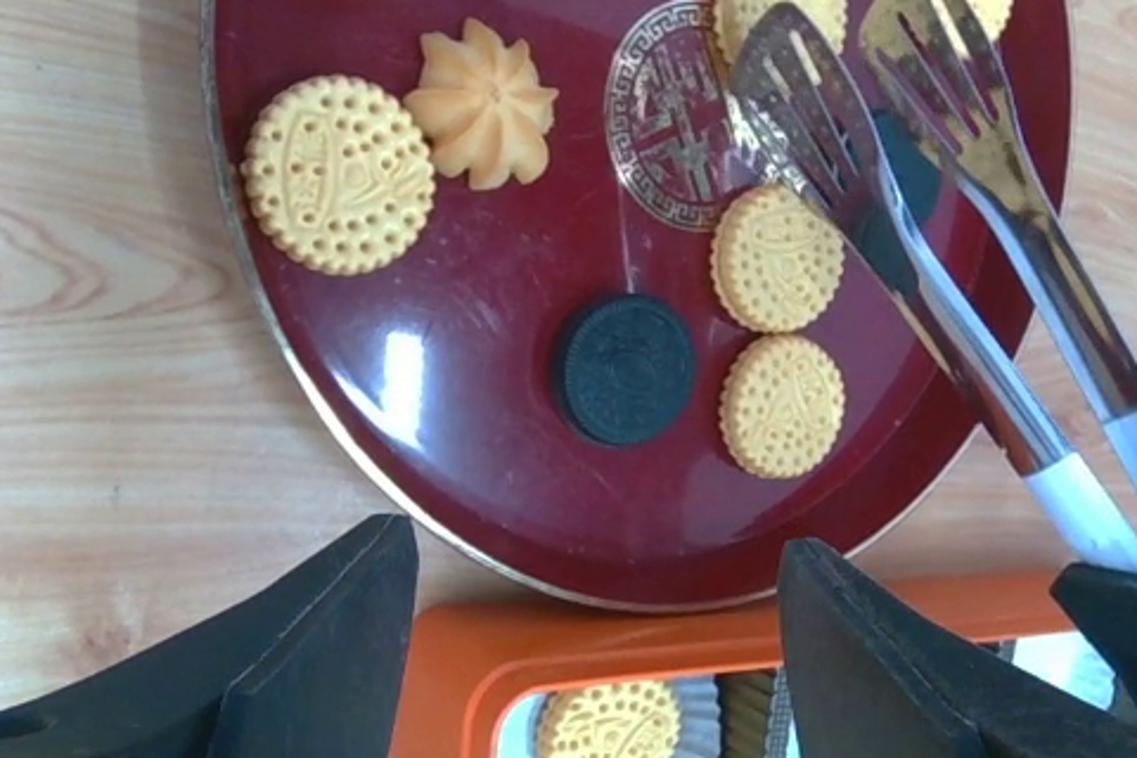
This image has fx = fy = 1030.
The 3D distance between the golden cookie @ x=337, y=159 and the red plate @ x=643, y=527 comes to 0.148 metres.
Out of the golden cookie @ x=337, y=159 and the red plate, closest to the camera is the golden cookie.
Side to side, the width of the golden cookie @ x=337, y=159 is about 0.047 metres.
